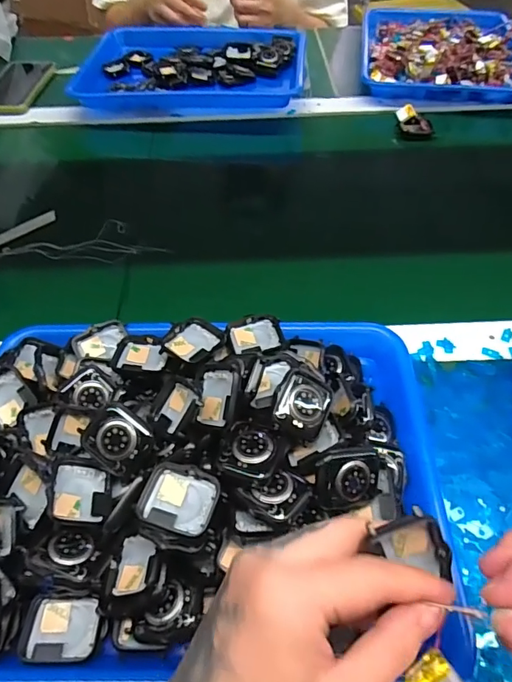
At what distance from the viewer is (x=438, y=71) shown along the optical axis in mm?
661

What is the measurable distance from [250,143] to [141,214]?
1.357 ft

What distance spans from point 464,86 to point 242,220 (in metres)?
0.549

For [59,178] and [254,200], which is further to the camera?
[254,200]

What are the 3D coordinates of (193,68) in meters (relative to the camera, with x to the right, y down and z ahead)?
(-0.091, -0.396, 0.680)

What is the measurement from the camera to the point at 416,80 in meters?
0.663

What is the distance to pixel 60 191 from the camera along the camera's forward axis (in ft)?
3.162

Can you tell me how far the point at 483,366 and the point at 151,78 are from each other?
1.929 ft

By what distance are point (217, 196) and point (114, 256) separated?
0.608 metres

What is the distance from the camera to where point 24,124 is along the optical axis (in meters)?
0.656

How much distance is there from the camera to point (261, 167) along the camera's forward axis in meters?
1.021

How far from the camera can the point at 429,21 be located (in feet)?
2.598

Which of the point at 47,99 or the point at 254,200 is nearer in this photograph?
the point at 47,99

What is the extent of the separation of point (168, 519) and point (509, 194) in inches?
43.02

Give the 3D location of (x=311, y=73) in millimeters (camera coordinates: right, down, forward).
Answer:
(86, -414, 723)

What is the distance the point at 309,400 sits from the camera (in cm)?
30.5

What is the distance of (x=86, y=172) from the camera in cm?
99.6

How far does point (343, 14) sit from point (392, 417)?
903 mm

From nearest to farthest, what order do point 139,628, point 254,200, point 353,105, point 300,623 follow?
point 300,623, point 139,628, point 353,105, point 254,200

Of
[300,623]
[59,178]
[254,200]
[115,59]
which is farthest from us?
[254,200]

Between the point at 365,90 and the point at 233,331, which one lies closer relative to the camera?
the point at 233,331

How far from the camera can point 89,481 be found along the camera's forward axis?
0.997ft

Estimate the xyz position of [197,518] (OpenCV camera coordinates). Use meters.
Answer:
(-0.033, 0.101, 0.266)
